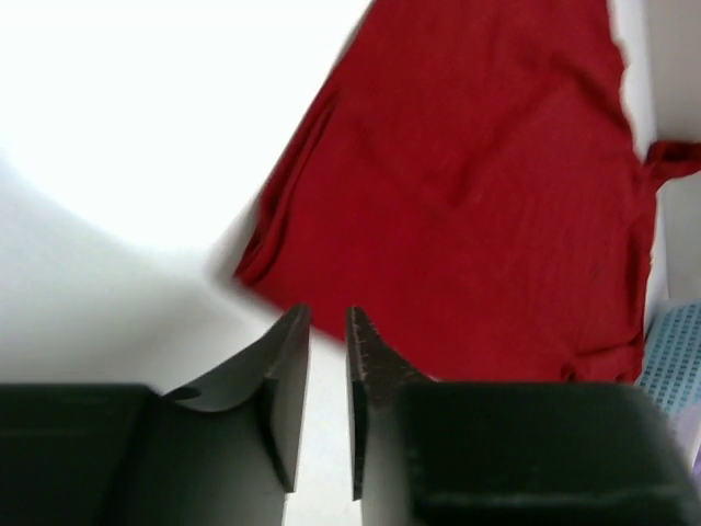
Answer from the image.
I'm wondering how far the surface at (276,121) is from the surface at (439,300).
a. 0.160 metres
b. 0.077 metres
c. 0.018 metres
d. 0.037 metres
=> a
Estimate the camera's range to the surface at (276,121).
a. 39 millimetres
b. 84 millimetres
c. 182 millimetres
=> c
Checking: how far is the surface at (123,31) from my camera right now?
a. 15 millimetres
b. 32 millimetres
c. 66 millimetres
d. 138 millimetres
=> d
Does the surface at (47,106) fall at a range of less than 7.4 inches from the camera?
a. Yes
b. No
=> a
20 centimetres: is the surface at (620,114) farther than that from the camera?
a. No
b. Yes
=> b
